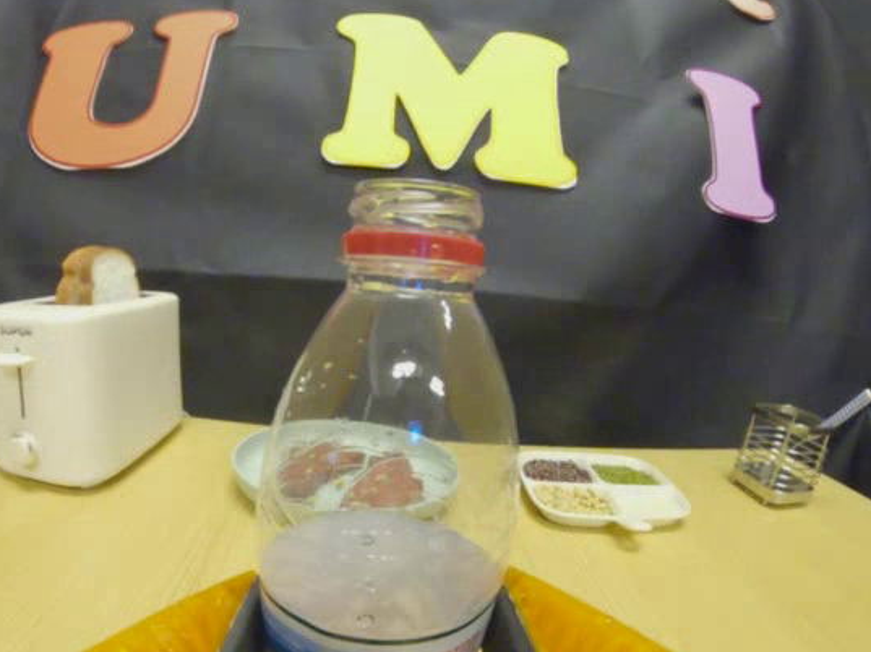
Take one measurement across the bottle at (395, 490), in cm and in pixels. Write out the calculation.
Real size ≈ 5.6 cm
Opposite edges: (258, 490), (516, 490)
Apparent size = 516 - 258 = 258 px
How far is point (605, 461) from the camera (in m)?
0.506
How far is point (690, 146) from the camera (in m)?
0.643
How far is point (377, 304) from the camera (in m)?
0.107
